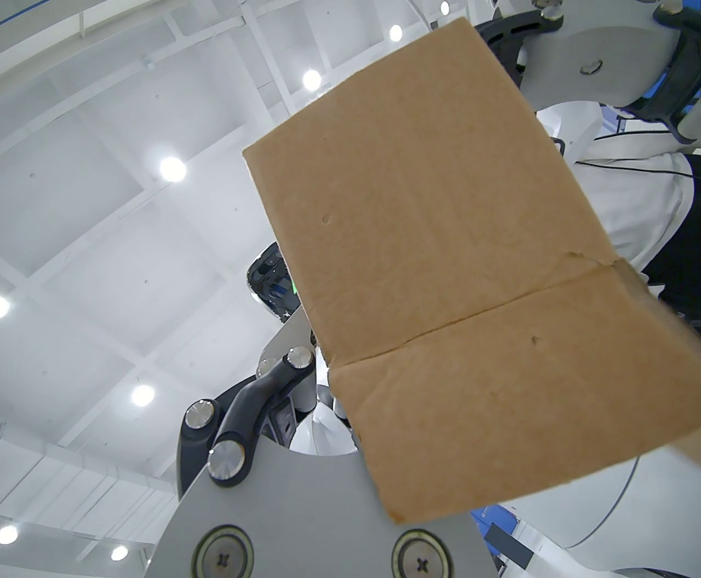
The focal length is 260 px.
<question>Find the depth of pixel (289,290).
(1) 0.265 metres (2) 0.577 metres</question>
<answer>2</answer>
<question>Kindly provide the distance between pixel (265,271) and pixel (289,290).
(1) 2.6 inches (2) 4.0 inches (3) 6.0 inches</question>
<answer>1</answer>
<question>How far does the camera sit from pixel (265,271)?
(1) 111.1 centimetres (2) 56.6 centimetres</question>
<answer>2</answer>
